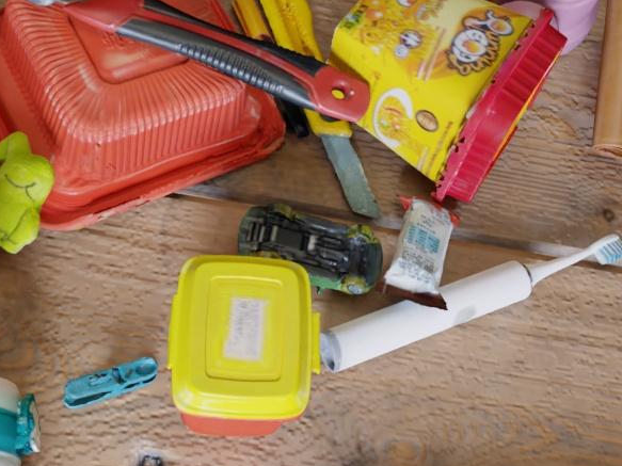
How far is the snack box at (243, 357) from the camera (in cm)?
54.6
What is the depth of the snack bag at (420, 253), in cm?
61.0
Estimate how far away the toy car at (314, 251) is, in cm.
60.5
